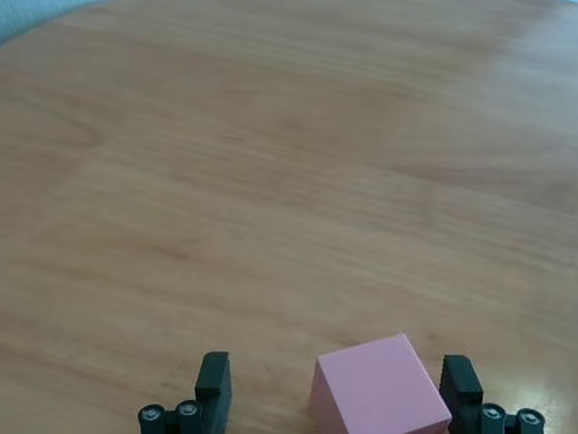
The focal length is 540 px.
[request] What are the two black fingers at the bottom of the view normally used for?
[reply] They close together to grip and hold objects.
[request] The point at [15, 206] vs the pink block at [381, 400]: is the first one nearer the camera?
[reply] no
[request] How far do you reckon the pink block at [381, 400] is from the point at [49, 304]?
[reply] approx. 13.0 centimetres
[request] Compute the depth of the point at [547, 373] in camera coordinates.
[reply] approx. 19.1 centimetres
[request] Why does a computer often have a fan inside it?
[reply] The fan moves air past hot parts such as the processor so they don't overheat.
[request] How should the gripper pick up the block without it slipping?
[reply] Centre the block between the two fingers and close them gently on opposite sides.
[request] how much deeper in the frame is the point at [51, 184] than the point at [19, 404]
[reply] approx. 8.0 centimetres
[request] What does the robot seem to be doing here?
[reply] Lining up to grasp a block
